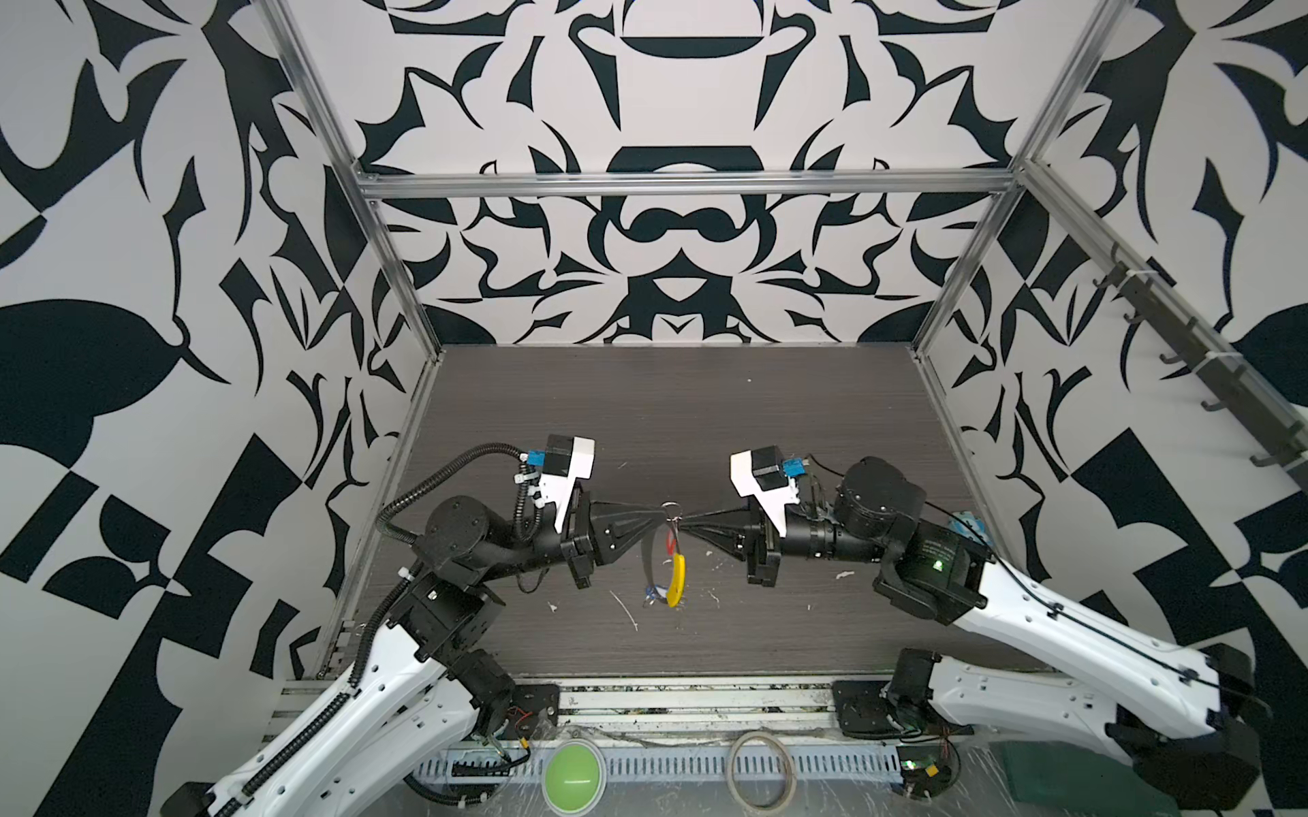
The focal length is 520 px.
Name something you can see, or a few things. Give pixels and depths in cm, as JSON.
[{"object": "tape roll ring", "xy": [792, 775], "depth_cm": 68.8}, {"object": "green round button", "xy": [573, 777], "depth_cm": 68.9}, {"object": "aluminium front rail", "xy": [636, 709], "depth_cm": 76.2}, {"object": "white slotted cable duct", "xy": [803, 760], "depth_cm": 72.1}]
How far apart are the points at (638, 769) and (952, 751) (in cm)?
43.5
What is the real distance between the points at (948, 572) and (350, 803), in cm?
60.6
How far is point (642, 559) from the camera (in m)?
0.63
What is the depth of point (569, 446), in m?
0.49
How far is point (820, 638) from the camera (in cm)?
82.8
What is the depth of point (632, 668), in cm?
80.0
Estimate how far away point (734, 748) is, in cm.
70.9
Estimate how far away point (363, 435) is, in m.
1.00
